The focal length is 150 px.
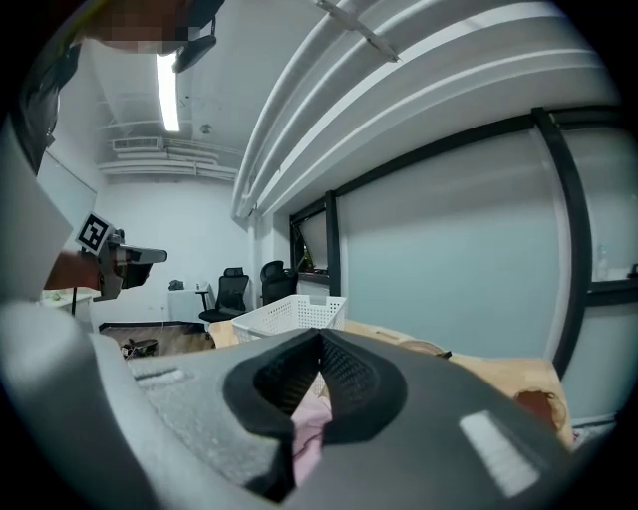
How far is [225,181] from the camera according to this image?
2.69m

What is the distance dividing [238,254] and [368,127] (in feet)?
9.65

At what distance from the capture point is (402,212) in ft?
3.21

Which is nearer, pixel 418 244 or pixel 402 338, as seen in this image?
pixel 402 338

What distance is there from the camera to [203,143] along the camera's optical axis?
1945 millimetres

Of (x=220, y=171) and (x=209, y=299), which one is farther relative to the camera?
(x=220, y=171)

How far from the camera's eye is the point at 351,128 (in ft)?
2.85

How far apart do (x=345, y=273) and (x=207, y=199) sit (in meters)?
2.96

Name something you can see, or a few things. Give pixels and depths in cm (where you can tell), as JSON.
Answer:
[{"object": "basket", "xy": [290, 313], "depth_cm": 64.2}, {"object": "pink garment", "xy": [308, 431]}]

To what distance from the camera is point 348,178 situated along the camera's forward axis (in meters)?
1.24

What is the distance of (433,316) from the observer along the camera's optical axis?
796mm

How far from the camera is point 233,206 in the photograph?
221.2 cm

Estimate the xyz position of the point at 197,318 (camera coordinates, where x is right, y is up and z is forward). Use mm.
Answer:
(-1862, -995, 1830)

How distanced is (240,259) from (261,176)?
76.13 inches

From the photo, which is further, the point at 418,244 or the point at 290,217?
the point at 290,217

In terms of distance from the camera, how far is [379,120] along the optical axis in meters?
0.68

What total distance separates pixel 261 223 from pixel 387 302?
97.26 inches

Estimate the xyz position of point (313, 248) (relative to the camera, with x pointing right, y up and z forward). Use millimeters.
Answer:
(-89, 73, 2236)
